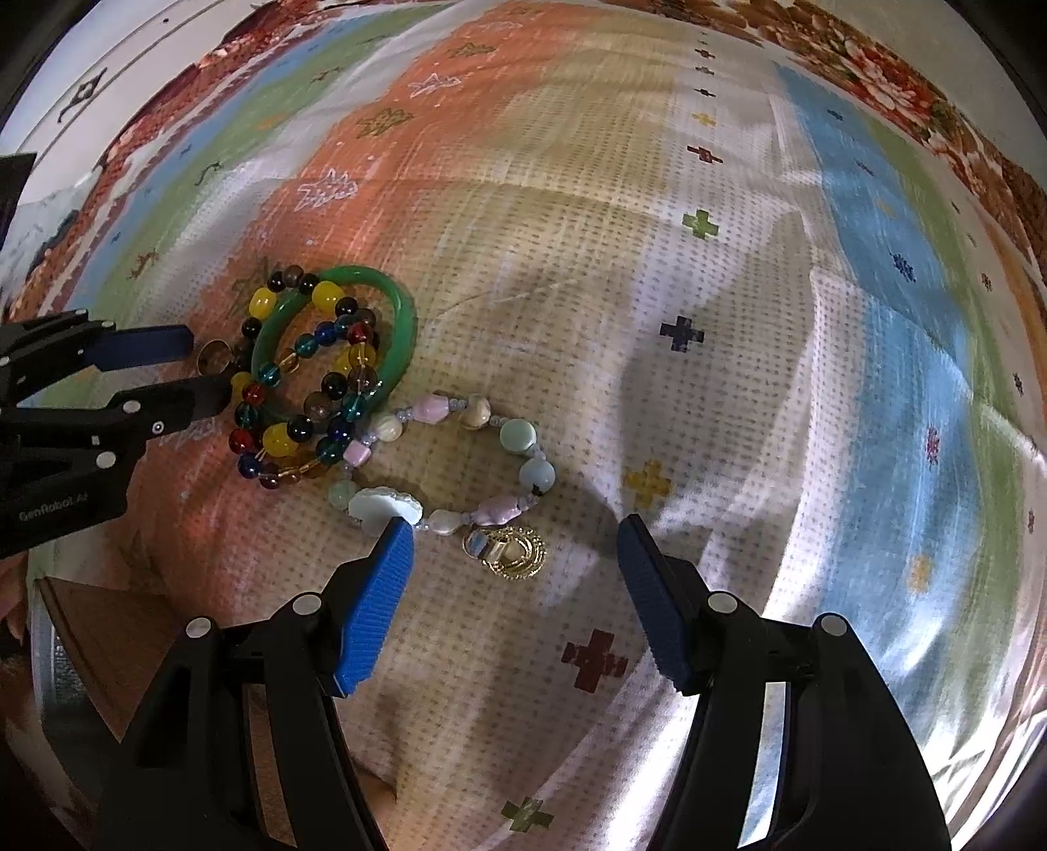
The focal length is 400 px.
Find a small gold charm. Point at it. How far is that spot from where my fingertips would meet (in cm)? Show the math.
Where the fingertips would meet: at (525, 539), depth ≈ 12.9 cm
Small gold charm: at (510, 550), depth ≈ 11.6 cm
Ahead = object depth - fingertip depth = 11.6 - 12.9 = -1.3 cm
Right of the fingertips ≈ -0.4 cm
Down from the fingertips ≈ 0.0 cm
Total distance = √(ahead² + right² + down²) = √((-1.3)² + (-0.4)² + 0.0²) = 1.4 cm
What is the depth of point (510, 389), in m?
0.132
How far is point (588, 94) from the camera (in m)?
0.186
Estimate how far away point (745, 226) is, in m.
0.146
